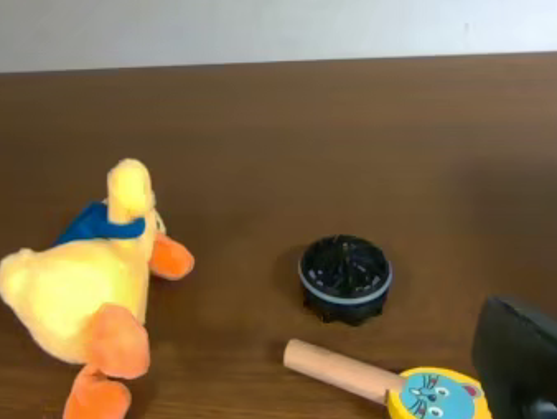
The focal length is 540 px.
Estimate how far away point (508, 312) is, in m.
0.086
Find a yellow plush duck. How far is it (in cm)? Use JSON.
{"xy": [71, 286], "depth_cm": 26.7}
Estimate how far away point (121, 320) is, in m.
0.255
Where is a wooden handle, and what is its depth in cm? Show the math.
Location: (368, 381)
Edges: (286, 351), (388, 389)
Apparent size = √((388 - 286)² + (389 - 351)²) = 109 px
Actual size ≈ 5.3 cm
Depth = focal length × actual size / apparent size = 540 × 5.3 / 109 = 26.3 cm
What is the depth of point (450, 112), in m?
0.486
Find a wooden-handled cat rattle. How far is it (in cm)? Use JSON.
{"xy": [430, 398], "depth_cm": 23.8}
